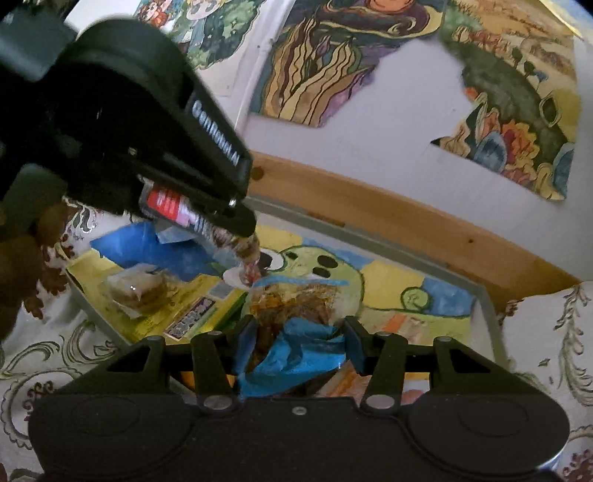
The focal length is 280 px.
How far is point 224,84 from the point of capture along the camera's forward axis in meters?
0.415

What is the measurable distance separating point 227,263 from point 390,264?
184mm

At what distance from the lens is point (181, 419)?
47mm

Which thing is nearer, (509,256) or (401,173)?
(509,256)

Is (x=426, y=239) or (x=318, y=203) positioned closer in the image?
(x=426, y=239)

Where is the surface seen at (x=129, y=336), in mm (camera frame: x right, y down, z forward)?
(-107, 51, 146)

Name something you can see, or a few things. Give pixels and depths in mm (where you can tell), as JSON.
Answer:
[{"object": "yellow-green packet", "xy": [184, 315], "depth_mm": 188}, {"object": "blue-and-clear snack bag", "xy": [296, 326]}, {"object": "clear-wrapped pastry", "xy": [136, 286]}, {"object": "red packet", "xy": [173, 207]}, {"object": "box", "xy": [370, 237], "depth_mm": 322}]

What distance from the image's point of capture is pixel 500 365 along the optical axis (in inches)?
6.78

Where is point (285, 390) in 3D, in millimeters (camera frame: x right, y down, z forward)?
(-7, 68, 129)

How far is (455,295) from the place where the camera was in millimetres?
280

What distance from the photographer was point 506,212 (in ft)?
1.022

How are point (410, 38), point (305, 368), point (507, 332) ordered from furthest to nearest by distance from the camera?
point (410, 38) > point (507, 332) > point (305, 368)

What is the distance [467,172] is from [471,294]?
0.171 meters

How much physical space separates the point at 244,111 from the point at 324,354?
0.418 meters

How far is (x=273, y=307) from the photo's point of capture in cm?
14.7

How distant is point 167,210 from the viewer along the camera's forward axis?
0.117 metres

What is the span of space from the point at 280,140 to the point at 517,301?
1.291 feet

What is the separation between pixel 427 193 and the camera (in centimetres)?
35.0
